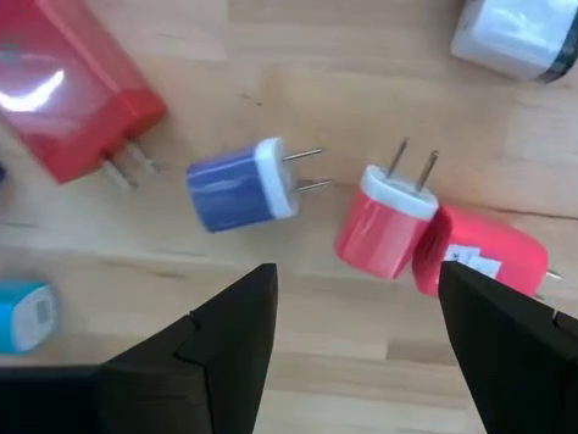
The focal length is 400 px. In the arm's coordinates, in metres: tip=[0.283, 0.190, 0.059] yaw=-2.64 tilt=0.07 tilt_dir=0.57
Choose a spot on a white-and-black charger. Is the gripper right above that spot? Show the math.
White-and-black charger: at (515, 32)
Going straight down, the gripper lands at: (366, 225)
Gap right in the picture ≈ 0.045 m
Gap up in the picture ≈ 0.067 m
Picture right, in the arm's axes = (cos(yaw), sin(yaw)) = (cos(-2.64), sin(-2.64)) = (-0.877, -0.481)
Picture up, in the arm's axes = (-sin(yaw), cos(yaw)) = (0.481, -0.877)
Move = gap right * picture right + gap up * picture up = 0.045 * (-0.877, -0.481) + 0.067 * (0.481, -0.877) = (-0.007, -0.080) m
Target = tip + move = (0.283, 0.190) + (-0.007, -0.080) = (0.276, 0.110) m
Length of the move = sqrt((-0.007)^2 + (-0.080)^2) = 0.080 m
Lined up (within 0.02 m)? 0.080 >= 0.02, so no
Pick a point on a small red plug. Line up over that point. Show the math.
Small red plug: at (385, 224)
Going straight down, the gripper lands at: (366, 225)
Gap right in the picture ≈ 0.007 m
Gap up in the picture ≈ 0.001 m
Picture right, in the arm's axes = (cos(yaw), sin(yaw)) = (cos(-2.64), sin(-2.64)) = (-0.877, -0.481)
Picture up, in the arm's axes = (-sin(yaw), cos(yaw)) = (0.481, -0.877)
Move = gap right * picture right + gap up * picture up = 0.007 * (-0.877, -0.481) + 0.001 * (0.481, -0.877) = (-0.006, -0.004) m
Target = tip + move = (0.283, 0.190) + (-0.006, -0.004) = (0.277, 0.186) m
Length of the move = sqrt((-0.006)^2 + (-0.004)^2) = 0.007 m
Already lined up (within 0.02 m)? 0.007 < 0.02, so yes
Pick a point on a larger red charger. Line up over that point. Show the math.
Larger red charger: at (44, 93)
Going straight down, the gripper lands at: (366, 225)
Gap right in the picture ≈ -0.112 m
Gap up in the picture ≈ 0.047 m
Picture right, in the arm's axes = (cos(yaw), sin(yaw)) = (cos(-2.64), sin(-2.64)) = (-0.877, -0.481)
Picture up, in the arm's axes = (-sin(yaw), cos(yaw)) = (0.481, -0.877)
Move = gap right * picture right + gap up * picture up = -0.112 * (-0.877, -0.481) + 0.047 * (0.481, -0.877) = (0.121, 0.013) m
Target = tip + move = (0.283, 0.190) + (0.121, 0.013) = (0.404, 0.203) m
Length of the move = sqrt(0.121^2 + 0.013^2) = 0.122 m
Already lined up (within 0.02 m)? 0.122 >= 0.02, so no
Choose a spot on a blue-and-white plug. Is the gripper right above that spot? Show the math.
Blue-and-white plug: at (238, 184)
Going straight down, the gripper lands at: (366, 225)
Gap right in the picture ≈ -0.046 m
Gap up in the picture ≈ 0.016 m
Picture right, in the arm's axes = (cos(yaw), sin(yaw)) = (cos(-2.64), sin(-2.64)) = (-0.877, -0.481)
Picture up, in the arm's axes = (-sin(yaw), cos(yaw)) = (0.481, -0.877)
Move = gap right * picture right + gap up * picture up = -0.046 * (-0.877, -0.481) + 0.016 * (0.481, -0.877) = (0.048, 0.008) m
Target = tip + move = (0.283, 0.190) + (0.048, 0.008) = (0.331, 0.198) m
Length of the move = sqrt(0.048^2 + 0.008^2) = 0.049 m
Lined up (within 0.02 m)? 0.049 >= 0.02, so no
